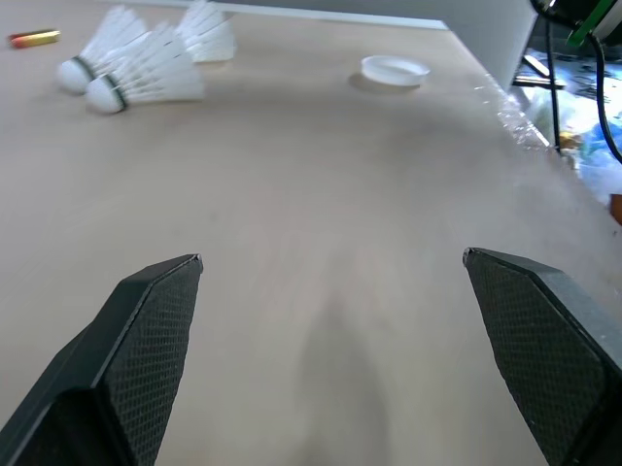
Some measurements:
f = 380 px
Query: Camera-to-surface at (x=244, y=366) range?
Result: 127 mm
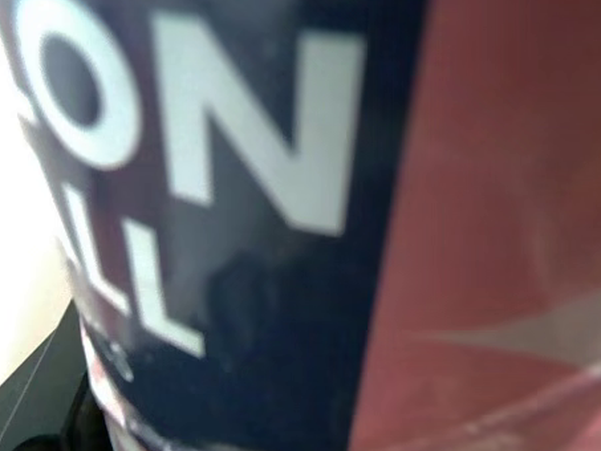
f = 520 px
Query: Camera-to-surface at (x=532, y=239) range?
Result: 43 mm
